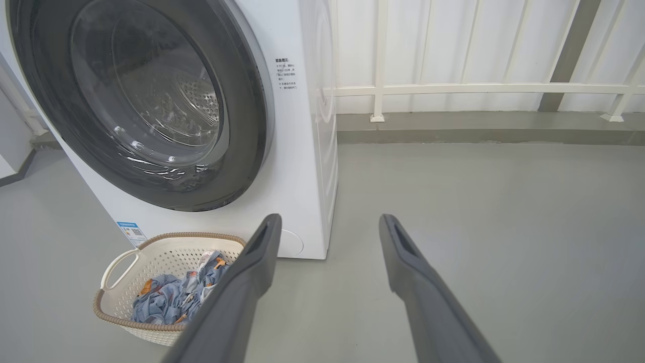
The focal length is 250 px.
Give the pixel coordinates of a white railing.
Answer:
(479, 87)

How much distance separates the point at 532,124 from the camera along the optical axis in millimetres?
1078

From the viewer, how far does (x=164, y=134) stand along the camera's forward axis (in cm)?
51.9

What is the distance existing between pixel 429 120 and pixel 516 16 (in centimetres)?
50.8

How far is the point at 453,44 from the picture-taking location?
105.6 centimetres

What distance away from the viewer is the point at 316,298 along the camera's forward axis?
1.822 feet

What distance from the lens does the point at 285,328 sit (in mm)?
504

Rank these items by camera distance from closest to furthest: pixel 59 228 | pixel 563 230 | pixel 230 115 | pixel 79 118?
pixel 230 115 < pixel 79 118 < pixel 563 230 < pixel 59 228

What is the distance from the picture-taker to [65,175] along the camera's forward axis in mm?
1185

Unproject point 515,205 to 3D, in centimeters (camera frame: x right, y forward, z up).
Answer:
(59.1, 75.4, -8.2)

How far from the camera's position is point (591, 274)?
53.5 cm

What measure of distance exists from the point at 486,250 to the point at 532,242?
0.130 meters

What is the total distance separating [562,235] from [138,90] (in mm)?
1057

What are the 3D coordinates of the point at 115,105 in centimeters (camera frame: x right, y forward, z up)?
(-41.6, 48.9, 14.8)

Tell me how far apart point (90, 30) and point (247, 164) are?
34.2 cm

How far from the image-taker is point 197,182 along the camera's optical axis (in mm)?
483

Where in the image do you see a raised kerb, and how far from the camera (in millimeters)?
(484, 125), 1114 millimeters

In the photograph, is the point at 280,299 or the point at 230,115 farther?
the point at 280,299
